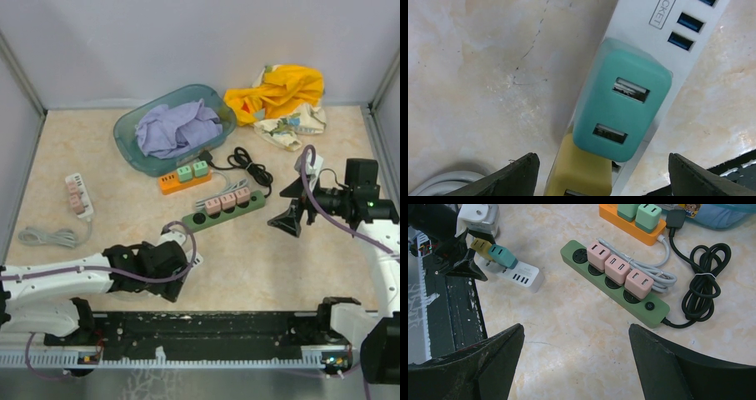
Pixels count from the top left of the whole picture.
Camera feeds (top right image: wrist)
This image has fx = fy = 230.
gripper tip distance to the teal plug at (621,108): 7.4 cm
